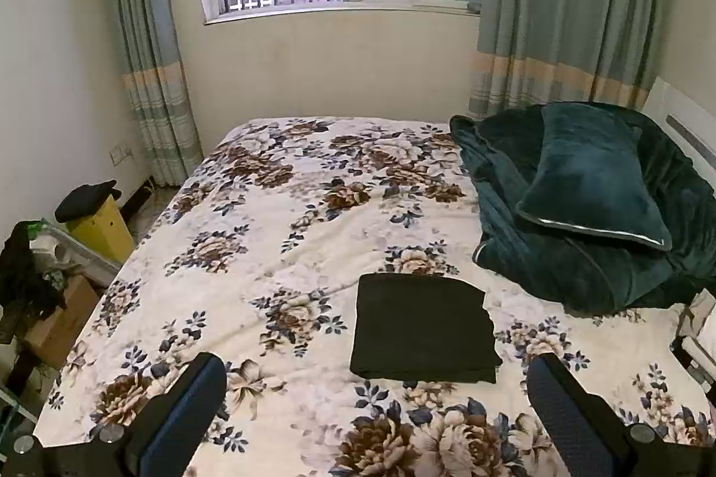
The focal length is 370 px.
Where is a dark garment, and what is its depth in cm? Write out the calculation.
Location: (423, 327)
Edge pixels: (355, 325), (494, 335)
Size in pixels = √((494 − 355)² + (335 − 325)²) = 139 px
Actual size ≈ 29.5 cm
Depth = focal length × actual size ÷ size in pixels = 370 × 29.5 ÷ 139 = 78.5 cm
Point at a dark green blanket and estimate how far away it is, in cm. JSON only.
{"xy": [599, 259], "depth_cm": 71.0}
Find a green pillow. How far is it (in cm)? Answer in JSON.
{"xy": [592, 182], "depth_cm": 74.6}
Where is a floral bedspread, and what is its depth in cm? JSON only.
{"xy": [311, 224], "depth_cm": 97.2}
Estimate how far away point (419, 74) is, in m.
1.460
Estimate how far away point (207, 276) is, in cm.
82.8
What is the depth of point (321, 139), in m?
1.315
